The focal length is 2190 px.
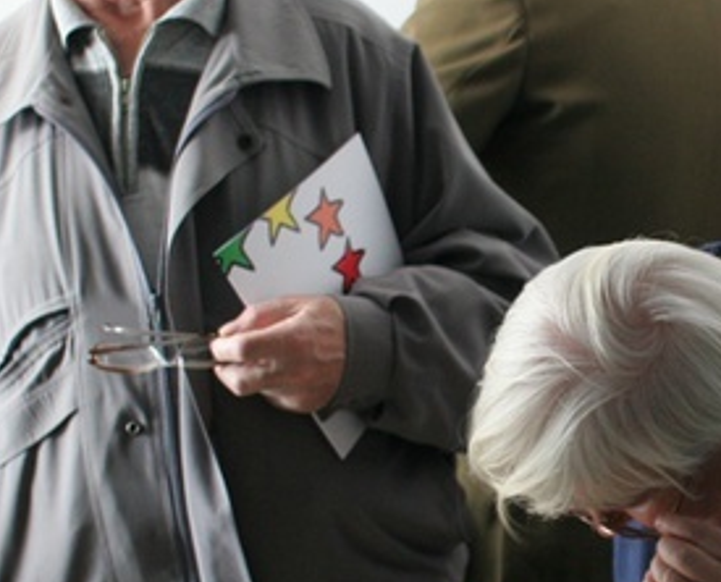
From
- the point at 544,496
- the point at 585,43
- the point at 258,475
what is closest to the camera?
the point at 544,496

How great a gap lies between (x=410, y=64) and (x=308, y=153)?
7.4 inches

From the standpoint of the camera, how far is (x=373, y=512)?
7.17ft

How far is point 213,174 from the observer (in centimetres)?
218

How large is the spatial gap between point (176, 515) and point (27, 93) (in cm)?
46

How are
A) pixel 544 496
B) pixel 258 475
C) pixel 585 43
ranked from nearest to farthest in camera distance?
pixel 544 496, pixel 258 475, pixel 585 43

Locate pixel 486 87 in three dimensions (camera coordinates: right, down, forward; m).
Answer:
(0.16, -0.26, 2.83)

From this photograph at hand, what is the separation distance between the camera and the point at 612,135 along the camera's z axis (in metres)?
2.89

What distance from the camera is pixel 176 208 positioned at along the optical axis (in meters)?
2.17

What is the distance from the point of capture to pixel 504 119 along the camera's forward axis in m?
2.90

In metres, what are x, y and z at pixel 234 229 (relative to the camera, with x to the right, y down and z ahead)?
(-0.13, -0.06, 2.21)

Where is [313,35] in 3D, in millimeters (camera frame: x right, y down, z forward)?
(-49, -267, 2303)

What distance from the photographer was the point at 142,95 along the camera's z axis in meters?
2.27

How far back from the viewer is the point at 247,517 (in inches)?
85.0

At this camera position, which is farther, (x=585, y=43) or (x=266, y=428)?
(x=585, y=43)

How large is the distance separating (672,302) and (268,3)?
0.66 metres

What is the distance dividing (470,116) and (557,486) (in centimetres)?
109

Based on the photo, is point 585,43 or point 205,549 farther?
point 585,43

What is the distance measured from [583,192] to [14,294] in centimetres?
93

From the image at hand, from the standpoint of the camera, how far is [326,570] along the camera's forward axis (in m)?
2.15

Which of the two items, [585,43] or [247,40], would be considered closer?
[247,40]

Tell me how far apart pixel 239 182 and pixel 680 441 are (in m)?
0.60

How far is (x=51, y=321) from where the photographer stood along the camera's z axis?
222cm
